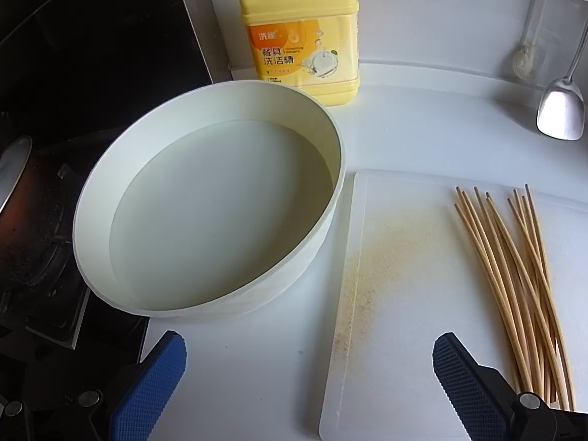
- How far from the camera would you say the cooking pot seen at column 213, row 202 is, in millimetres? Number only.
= 313
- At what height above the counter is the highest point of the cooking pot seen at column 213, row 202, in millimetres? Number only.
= 79
